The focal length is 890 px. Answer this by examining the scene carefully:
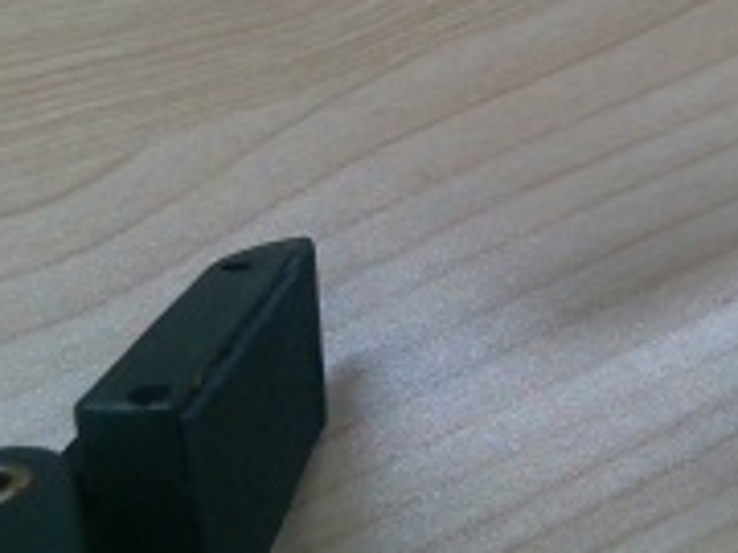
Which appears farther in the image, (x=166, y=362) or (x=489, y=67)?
(x=489, y=67)

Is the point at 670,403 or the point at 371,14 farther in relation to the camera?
the point at 371,14

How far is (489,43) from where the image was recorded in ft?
0.438

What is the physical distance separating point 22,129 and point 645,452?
0.098 meters

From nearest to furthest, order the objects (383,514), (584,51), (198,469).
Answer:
1. (198,469)
2. (383,514)
3. (584,51)

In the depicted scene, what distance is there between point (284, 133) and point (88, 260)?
0.031 m

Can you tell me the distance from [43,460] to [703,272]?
79mm

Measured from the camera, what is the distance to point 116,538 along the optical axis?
0.232 feet

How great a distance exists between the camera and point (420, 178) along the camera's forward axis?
0.405 ft

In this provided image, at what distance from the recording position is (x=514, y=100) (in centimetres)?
12.8

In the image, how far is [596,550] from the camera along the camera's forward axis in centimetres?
9.7

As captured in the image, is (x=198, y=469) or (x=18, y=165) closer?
(x=198, y=469)

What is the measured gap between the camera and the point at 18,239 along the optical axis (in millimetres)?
127

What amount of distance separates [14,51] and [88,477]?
0.094 m

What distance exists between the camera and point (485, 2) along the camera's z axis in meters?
0.137

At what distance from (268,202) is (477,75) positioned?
0.036m

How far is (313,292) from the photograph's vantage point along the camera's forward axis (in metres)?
0.093

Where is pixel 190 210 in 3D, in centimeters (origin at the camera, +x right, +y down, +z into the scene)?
(-2.3, -0.9, 12.6)

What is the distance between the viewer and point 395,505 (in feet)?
0.339

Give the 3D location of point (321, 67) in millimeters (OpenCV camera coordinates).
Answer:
(-7, -31, 135)

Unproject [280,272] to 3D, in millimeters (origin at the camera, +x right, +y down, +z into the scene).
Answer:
(-8, 0, 87)

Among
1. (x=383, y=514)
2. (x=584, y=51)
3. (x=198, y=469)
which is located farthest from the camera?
(x=584, y=51)

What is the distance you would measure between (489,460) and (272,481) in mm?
31
